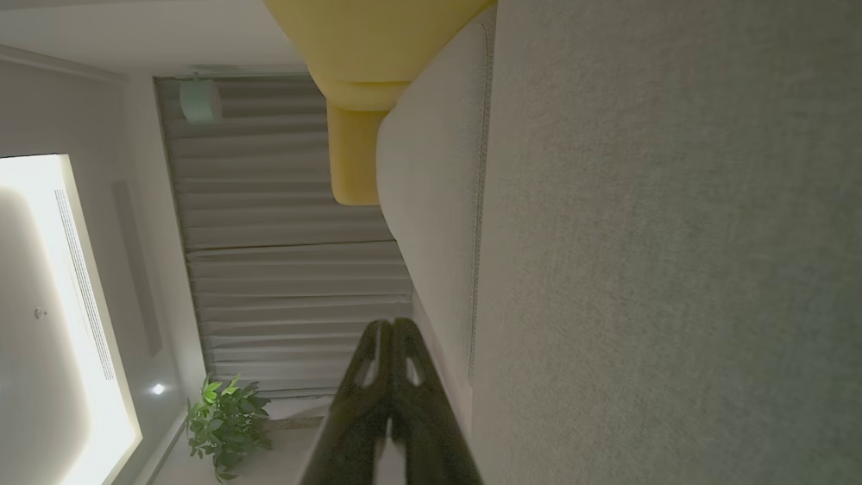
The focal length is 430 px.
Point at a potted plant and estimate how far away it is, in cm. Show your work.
Pixel: (227, 424)
Opposite edges: (225, 382), (231, 479)
Size in the image = sqrt((231 - 225)**2 + (479 - 382)**2) = 97 px
Actual size ~ 79.3 cm
Distance from the camera = focal length * actual size / size in the image = 430 * 79.3 / 97 = 351.5 cm
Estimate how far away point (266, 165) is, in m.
3.63
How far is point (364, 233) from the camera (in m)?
3.88
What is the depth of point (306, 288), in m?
4.03
